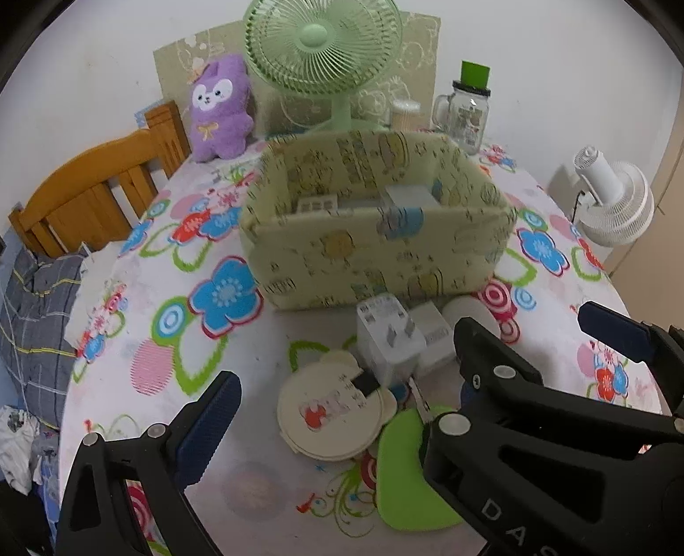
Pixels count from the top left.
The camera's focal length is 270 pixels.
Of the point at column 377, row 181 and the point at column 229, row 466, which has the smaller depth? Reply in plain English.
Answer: Checking the point at column 377, row 181 against the point at column 229, row 466, the one with less depth is the point at column 229, row 466.
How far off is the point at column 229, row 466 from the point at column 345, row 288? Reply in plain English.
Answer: Measured point to point, the point at column 345, row 288 and the point at column 229, row 466 are 163 millimetres apart.
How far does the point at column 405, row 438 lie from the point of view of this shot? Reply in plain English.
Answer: The scene depth at the point at column 405, row 438 is 154 millimetres.
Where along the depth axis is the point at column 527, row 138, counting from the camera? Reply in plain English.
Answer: The range from the camera to the point at column 527, row 138 is 533 millimetres.
